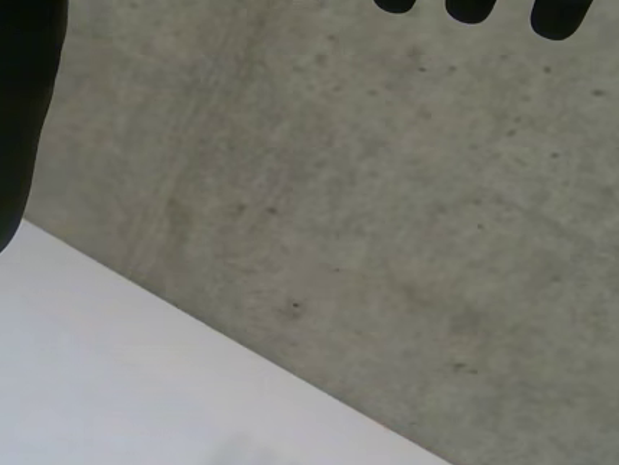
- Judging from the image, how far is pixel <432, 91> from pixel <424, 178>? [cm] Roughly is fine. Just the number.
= 10
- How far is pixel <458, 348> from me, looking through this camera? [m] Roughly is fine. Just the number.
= 0.66
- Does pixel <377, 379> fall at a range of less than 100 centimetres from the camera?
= yes
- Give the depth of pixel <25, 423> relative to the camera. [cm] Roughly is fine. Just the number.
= 41
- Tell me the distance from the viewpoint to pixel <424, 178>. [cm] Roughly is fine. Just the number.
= 65
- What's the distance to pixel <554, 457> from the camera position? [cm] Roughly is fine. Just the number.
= 66
